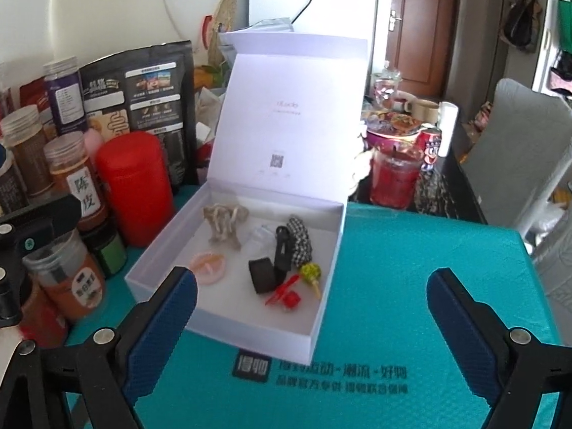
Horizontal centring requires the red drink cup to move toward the left.
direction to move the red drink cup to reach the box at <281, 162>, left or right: left
